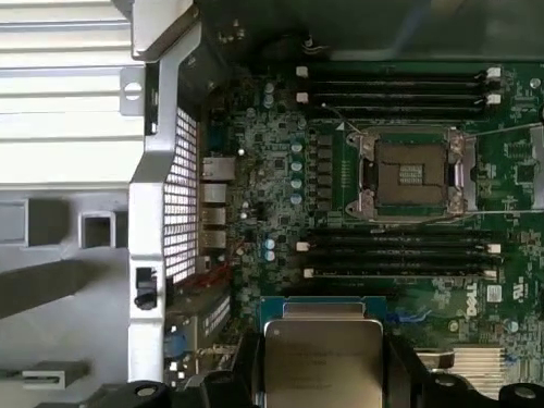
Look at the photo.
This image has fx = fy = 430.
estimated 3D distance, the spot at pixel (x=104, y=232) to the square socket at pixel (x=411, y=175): 25.2 centimeters
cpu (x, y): (x=323, y=375)
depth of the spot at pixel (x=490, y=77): 32.4 centimeters
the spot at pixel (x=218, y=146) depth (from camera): 34.8 centimeters
